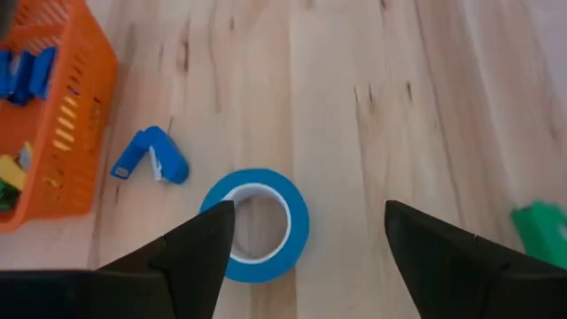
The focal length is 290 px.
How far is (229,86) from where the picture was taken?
209mm

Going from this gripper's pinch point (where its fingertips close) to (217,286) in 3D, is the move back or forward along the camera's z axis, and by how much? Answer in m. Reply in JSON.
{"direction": "back", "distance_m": 0.022}

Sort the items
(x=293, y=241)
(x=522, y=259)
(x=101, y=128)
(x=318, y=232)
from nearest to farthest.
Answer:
(x=522, y=259) < (x=293, y=241) < (x=318, y=232) < (x=101, y=128)

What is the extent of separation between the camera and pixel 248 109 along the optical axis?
0.202m

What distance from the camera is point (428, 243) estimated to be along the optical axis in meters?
0.080

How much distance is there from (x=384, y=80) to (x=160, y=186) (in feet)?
0.554

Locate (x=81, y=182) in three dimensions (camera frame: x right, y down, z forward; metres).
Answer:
(-0.127, 0.012, 0.178)

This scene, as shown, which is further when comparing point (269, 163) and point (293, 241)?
point (269, 163)

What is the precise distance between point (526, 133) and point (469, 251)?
0.165 meters

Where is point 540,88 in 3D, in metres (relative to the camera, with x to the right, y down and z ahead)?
(0.171, -0.050, 0.190)

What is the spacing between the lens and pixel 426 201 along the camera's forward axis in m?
0.174

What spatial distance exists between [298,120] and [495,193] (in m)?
0.130

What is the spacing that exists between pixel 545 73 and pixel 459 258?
20.1 cm

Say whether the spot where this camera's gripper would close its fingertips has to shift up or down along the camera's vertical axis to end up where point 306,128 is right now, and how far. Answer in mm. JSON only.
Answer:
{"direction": "up", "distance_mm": 42}

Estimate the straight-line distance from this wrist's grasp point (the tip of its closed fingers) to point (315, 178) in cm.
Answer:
7.5

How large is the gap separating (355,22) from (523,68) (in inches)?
4.71

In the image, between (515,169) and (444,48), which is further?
(444,48)

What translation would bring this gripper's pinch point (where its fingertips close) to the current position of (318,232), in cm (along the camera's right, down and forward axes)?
(1.0, 2.3, 6.4)

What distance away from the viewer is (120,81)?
217mm

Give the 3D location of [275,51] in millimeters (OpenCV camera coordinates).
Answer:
(-7, -83, 215)

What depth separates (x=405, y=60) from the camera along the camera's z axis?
204 millimetres

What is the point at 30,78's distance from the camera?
213 mm

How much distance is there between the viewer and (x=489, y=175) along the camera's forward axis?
0.176m

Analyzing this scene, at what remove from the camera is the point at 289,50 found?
0.703ft

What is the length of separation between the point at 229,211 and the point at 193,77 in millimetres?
150

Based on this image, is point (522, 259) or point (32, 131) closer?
point (522, 259)

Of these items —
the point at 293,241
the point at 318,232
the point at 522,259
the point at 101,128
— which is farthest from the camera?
the point at 101,128
